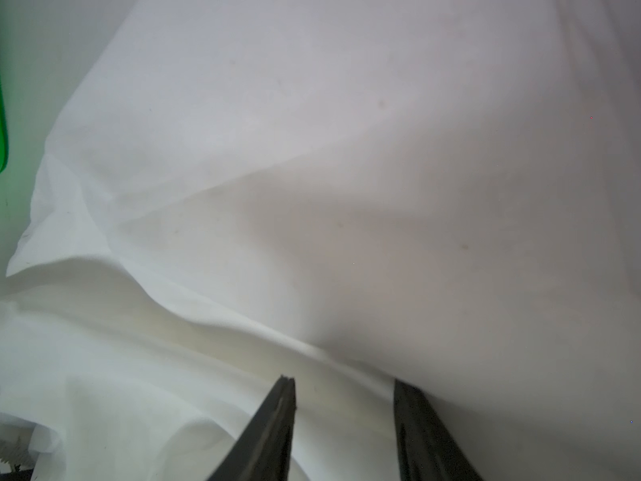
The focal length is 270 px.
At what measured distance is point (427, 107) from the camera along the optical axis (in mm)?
76

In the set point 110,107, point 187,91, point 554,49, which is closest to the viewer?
point 554,49

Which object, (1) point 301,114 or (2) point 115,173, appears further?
(2) point 115,173

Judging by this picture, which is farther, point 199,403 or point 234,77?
point 199,403

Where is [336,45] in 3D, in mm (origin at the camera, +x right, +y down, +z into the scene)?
(5, -56, 83)

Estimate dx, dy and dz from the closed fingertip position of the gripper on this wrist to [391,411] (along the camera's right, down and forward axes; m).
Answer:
(0.018, 0.007, 0.001)

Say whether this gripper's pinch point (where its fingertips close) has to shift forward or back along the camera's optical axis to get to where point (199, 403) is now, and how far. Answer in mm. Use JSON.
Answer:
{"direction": "forward", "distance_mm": 54}

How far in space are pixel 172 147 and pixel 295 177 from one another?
0.200 feet

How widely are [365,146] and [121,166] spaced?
0.401ft

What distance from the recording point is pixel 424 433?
0.222ft

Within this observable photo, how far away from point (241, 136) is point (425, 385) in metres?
0.104

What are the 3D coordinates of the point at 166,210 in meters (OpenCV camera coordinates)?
(-0.069, -0.013, 0.126)

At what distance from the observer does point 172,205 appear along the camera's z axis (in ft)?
0.407

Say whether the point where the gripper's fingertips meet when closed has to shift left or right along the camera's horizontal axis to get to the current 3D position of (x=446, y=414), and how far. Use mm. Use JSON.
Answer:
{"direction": "right", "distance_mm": 34}

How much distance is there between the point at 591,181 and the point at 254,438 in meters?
0.102

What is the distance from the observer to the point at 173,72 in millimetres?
113

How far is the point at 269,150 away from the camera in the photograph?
0.098 meters

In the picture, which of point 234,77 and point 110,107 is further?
point 110,107

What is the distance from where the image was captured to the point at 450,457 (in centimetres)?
6.0

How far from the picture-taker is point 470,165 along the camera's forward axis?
2.91 inches

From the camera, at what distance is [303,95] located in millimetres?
90

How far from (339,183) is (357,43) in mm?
39

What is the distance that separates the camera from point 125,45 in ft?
0.415

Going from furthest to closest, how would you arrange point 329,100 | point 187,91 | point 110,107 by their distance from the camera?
1. point 110,107
2. point 187,91
3. point 329,100

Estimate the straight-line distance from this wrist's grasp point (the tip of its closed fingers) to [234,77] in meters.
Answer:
0.112

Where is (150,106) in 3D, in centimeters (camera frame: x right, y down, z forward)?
(-7.3, -5.4, 12.2)
